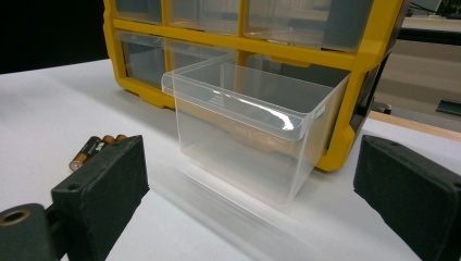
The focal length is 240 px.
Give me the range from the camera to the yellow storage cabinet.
7.5 in.
